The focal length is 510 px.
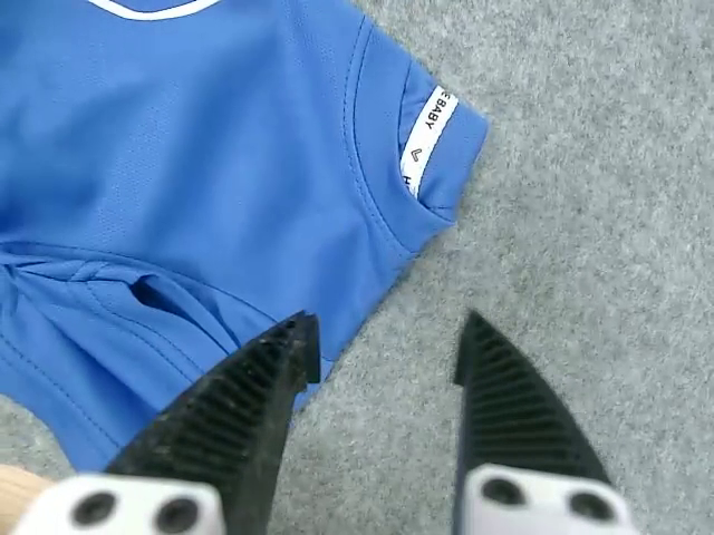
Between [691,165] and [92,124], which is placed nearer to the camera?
[92,124]

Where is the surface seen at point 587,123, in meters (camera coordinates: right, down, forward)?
(0.119, -0.069, 0.254)

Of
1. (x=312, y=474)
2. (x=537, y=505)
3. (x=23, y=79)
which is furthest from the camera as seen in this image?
(x=312, y=474)

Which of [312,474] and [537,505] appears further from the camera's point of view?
[312,474]

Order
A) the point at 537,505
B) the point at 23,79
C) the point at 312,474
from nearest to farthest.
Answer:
the point at 537,505 → the point at 23,79 → the point at 312,474

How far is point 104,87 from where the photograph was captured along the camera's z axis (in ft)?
0.632

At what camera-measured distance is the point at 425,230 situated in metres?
0.221

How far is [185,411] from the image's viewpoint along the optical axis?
0.094m

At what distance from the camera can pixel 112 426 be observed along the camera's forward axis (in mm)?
197

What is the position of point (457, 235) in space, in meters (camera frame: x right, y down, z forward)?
(0.051, -0.012, 0.241)

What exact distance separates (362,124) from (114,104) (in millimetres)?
96

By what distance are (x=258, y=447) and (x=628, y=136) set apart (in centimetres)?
25.2

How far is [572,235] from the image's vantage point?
0.844 feet

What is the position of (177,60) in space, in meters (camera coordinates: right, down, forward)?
(-0.066, -0.077, 0.196)

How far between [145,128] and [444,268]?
0.467 feet

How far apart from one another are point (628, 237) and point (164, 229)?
229mm

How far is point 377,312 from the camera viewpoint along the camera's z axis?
0.769 ft

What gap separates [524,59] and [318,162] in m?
0.115

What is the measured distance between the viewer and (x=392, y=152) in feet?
0.701

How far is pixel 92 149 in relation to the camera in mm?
194

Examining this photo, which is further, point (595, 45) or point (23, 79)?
point (595, 45)

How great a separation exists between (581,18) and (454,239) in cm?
12.6

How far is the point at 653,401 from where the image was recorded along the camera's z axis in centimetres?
27.9
